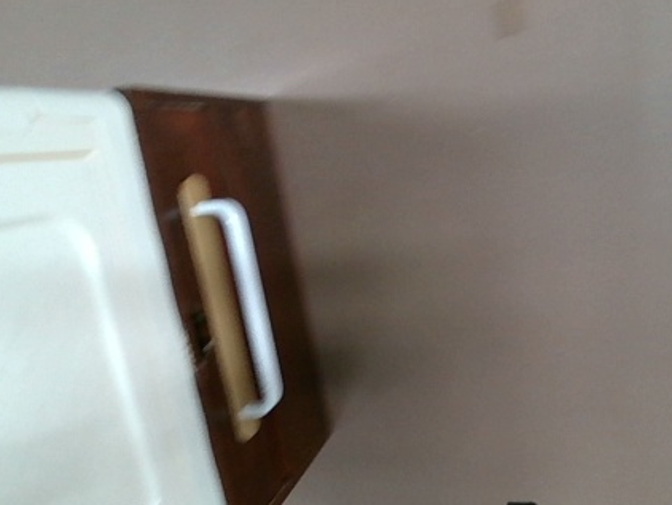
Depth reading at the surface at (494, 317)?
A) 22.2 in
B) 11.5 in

A

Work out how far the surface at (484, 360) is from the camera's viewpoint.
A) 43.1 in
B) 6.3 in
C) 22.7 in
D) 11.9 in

C

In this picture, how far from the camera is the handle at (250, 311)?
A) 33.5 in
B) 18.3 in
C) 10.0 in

B

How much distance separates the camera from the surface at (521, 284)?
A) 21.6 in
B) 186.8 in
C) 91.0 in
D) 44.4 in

A

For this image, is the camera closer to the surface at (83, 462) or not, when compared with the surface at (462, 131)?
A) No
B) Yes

B

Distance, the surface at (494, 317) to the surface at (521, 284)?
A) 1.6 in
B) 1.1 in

A

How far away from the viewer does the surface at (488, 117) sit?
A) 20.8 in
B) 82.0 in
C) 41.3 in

A

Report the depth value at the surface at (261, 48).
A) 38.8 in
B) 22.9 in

B

